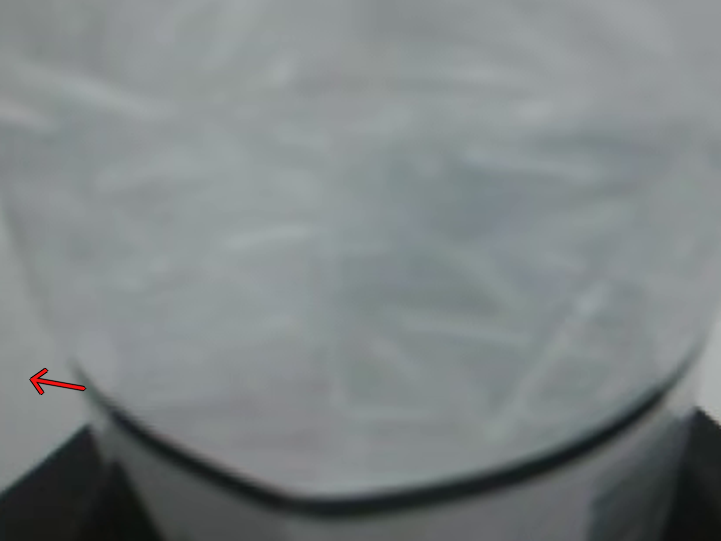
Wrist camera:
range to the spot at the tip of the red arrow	11.1 inches
